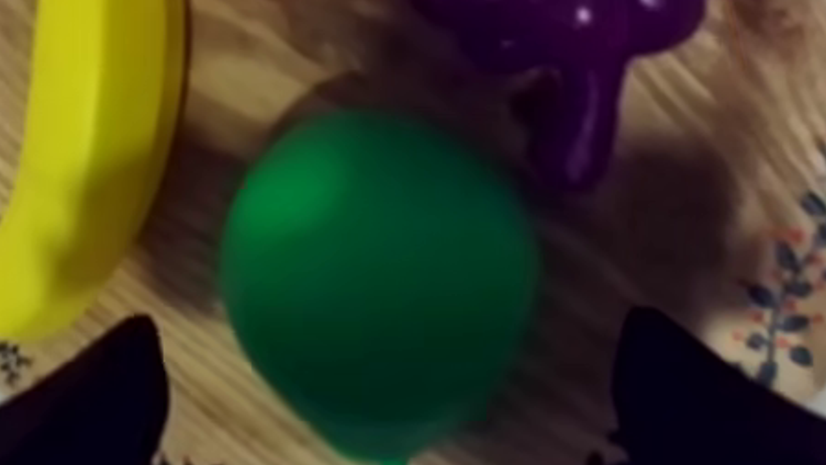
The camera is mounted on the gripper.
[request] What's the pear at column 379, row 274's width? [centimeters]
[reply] 6.0
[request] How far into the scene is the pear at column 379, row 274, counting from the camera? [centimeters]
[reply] 12.1
